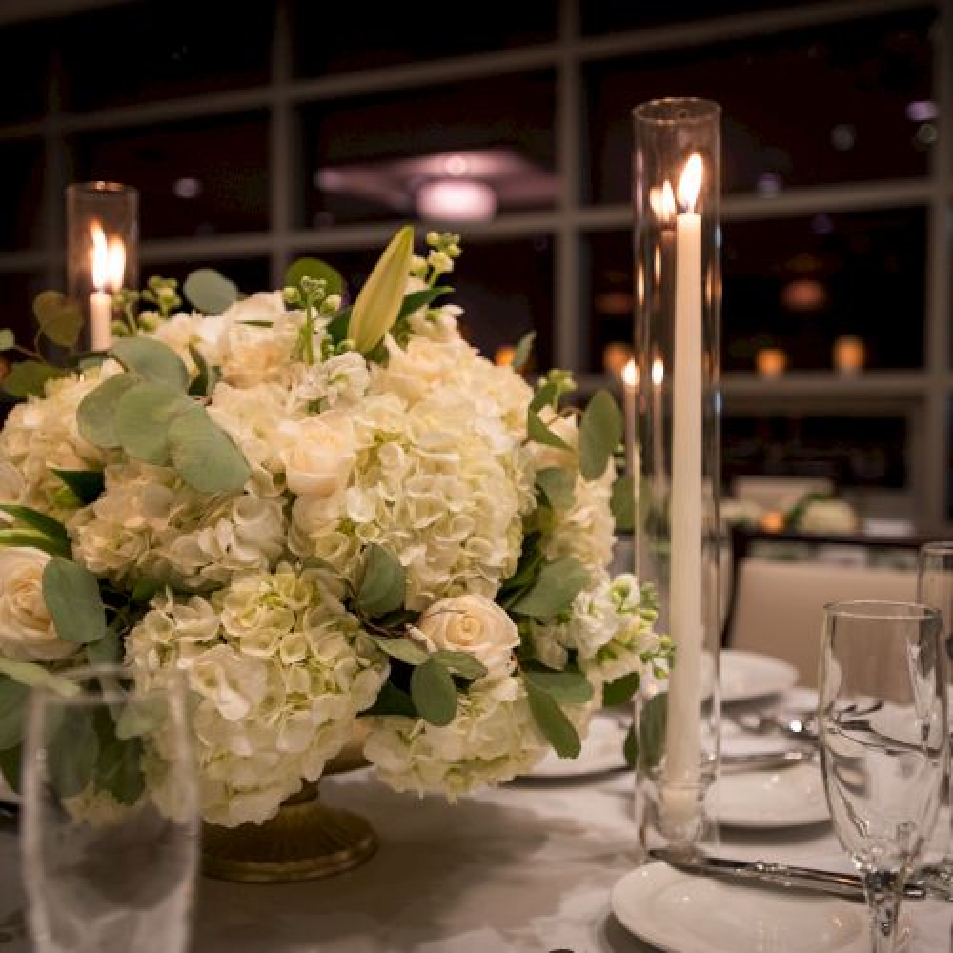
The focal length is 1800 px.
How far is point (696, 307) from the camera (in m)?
1.105
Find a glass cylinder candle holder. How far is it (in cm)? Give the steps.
Pixel: (679, 460)
Opposite edges: (679, 100), (679, 849)
Apparent size = 849 - 100 = 749 px
True size ≈ 46.1 cm
Depth = focal length × true size / apparent size = 1800 × 46.1 / 749 = 110.8 cm
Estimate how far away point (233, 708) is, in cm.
92.7
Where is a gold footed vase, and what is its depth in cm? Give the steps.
Pixel: (292, 839)
Opposite edges: (202, 868), (363, 818)
Apparent size = √((363 - 202)² + (868 - 818)²) = 169 px
True size ≈ 10.0 cm
Depth = focal length × true size / apparent size = 1800 × 10.0 / 169 = 106.5 cm
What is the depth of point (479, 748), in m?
0.995
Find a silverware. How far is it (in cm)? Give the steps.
Pixel: (782, 875)
Opposite edges: (648, 852), (946, 898)
Apparent size = √((946 - 648)² + (898 - 852)²) = 302 px
True size ≈ 16.8 cm
Depth = focal length × true size / apparent size = 1800 × 16.8 / 302 = 100.1 cm
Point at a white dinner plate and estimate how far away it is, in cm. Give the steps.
Pixel: (770, 797)
Opposite edges: (711, 801), (822, 793)
Apparent size = √((822 - 711)² + (801 - 793)²) = 111 px
True size ≈ 7.4 cm
Depth = focal length × true size / apparent size = 1800 × 7.4 / 111 = 120.0 cm
